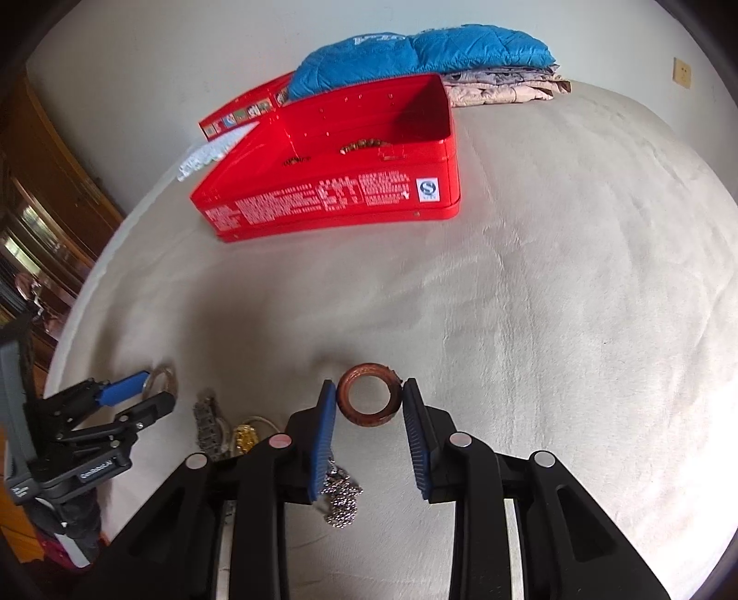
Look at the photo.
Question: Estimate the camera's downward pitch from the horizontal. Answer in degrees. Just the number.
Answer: 53

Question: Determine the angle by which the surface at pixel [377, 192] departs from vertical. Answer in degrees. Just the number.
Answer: 2

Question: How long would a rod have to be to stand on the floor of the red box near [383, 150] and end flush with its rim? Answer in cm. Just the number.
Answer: 5.9

